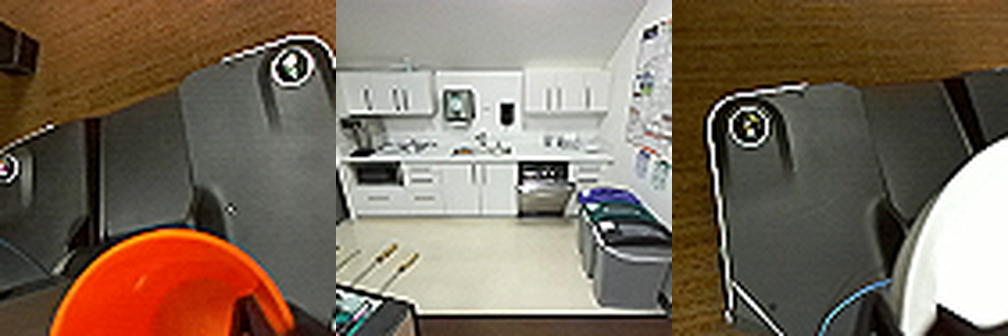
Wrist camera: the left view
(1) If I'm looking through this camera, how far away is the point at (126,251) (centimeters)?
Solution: 13.5 cm
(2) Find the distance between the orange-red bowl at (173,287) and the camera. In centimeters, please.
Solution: 16.3 cm
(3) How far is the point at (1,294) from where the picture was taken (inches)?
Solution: 12.7 in
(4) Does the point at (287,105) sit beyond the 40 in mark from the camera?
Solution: no
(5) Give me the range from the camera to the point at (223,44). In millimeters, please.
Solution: 612 mm
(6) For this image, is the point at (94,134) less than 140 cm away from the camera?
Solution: yes
